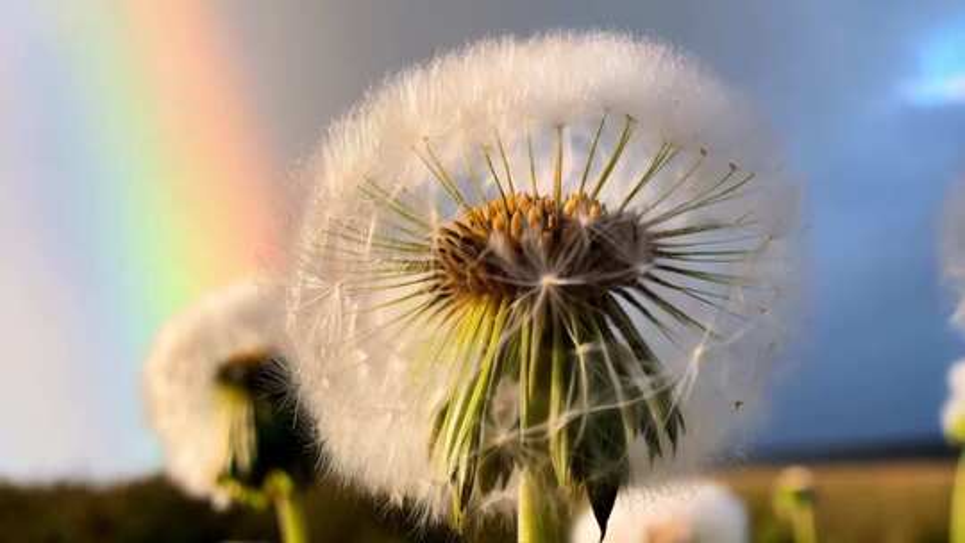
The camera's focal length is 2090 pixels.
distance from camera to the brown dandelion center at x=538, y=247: 0.170 m
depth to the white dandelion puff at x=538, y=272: 0.169 m
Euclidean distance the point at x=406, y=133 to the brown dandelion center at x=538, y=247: 0.019 m
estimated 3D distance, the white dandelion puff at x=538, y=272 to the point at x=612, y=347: 0.009 m
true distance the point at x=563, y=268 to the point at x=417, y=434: 0.020 m
